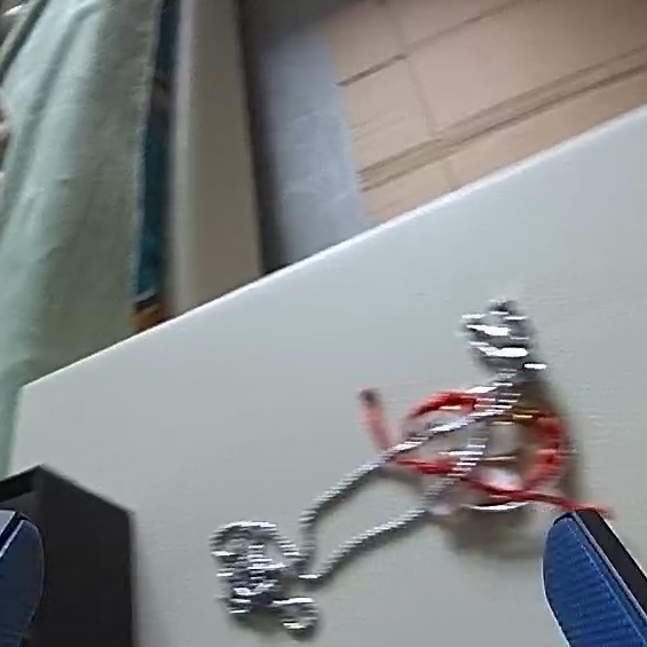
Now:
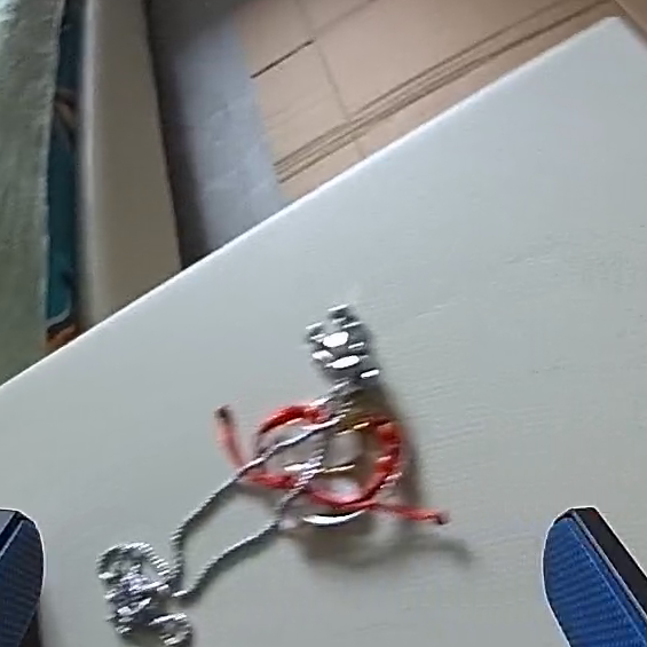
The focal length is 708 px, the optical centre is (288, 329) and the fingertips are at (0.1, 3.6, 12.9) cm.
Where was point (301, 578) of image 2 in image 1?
[448, 567]
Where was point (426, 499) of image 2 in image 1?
[588, 494]
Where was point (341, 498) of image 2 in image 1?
[501, 487]
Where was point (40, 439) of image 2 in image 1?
[143, 409]
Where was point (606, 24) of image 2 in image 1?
out of view
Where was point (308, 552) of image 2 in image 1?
[458, 540]
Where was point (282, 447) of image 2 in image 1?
[436, 433]
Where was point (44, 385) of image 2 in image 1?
[148, 356]
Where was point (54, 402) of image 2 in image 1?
[160, 374]
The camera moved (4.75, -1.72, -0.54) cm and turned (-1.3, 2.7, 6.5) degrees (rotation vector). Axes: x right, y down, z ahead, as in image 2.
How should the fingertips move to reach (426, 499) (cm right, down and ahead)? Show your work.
Match in image 1: (588, 494)
Lens distortion: too large to triangulate
Estimated depth ≈ 22.5 cm
Right of the camera ≈ 4.5 cm
Down from the camera ≈ 5.6 cm
From the fingertips = (right, down, depth) - fingertips = (4.5, 5.6, 22.5) - (0.1, 3.6, 12.9) = (4.4, 2.0, 9.6) cm
Is that point where the fingertips would close? no
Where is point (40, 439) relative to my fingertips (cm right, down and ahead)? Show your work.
Match in image 1: (143, 409)
Lens distortion: too large to triangulate
Estimated depth ≈ 34.4 cm
Right of the camera ≈ -12.7 cm
Down from the camera ≈ 5.6 cm
From the fingertips = (right, down, depth) - fingertips = (-12.7, 5.6, 34.4) - (0.1, 3.6, 12.9) = (-12.8, 2.0, 21.5) cm
Is that point where the fingertips would close? no
